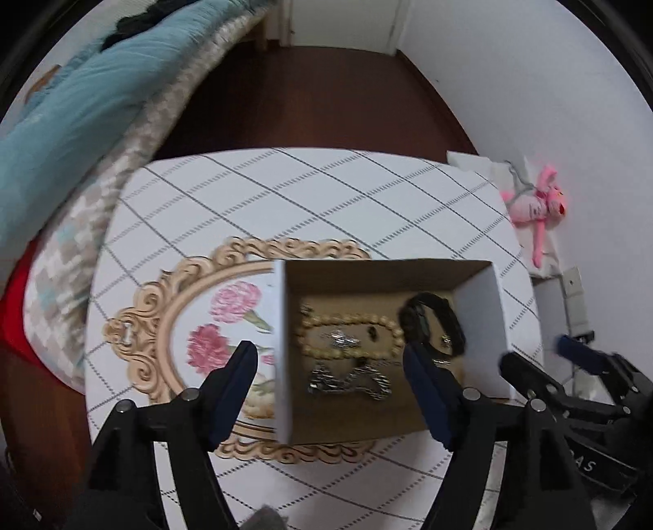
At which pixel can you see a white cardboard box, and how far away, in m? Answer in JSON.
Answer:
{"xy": [283, 350], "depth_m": 0.144}

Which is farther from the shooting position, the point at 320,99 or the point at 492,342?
the point at 320,99

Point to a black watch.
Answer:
[432, 322]

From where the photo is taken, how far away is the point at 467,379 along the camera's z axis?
202mm

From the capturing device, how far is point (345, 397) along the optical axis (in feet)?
0.643

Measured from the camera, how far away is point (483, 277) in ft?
0.626

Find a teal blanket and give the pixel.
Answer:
(82, 101)

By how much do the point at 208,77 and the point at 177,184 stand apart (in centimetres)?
148.7

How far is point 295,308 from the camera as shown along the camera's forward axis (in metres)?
0.216

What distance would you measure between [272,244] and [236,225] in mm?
45

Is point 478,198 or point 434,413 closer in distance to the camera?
point 434,413

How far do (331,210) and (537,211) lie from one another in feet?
2.266

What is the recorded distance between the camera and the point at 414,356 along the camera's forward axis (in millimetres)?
99

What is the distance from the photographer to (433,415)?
76 mm

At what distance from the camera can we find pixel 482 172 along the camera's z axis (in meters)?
0.649

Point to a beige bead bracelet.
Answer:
(346, 322)

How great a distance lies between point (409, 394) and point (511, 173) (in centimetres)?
86.7

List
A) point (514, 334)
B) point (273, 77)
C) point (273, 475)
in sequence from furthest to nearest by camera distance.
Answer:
point (273, 77), point (514, 334), point (273, 475)

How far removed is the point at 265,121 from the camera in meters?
0.916

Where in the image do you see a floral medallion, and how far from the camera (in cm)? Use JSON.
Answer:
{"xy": [212, 326], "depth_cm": 20.5}

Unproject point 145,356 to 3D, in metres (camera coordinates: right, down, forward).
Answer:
(-0.177, 0.076, 0.185)

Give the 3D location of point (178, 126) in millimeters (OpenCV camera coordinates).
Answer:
(-714, -715, 869)
